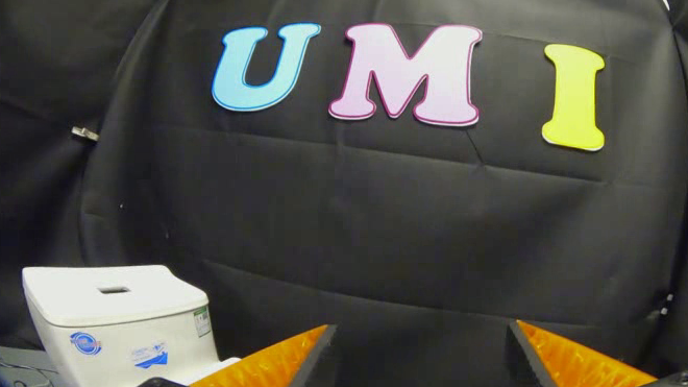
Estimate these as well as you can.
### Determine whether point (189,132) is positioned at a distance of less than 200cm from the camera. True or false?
true

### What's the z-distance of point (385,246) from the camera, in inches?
roughly 30.2in

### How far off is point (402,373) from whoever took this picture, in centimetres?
roughly 71.7cm

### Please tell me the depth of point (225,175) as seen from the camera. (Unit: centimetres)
roughly 93.4cm

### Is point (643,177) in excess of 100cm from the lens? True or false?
false

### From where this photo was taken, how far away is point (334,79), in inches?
roughly 34.3in

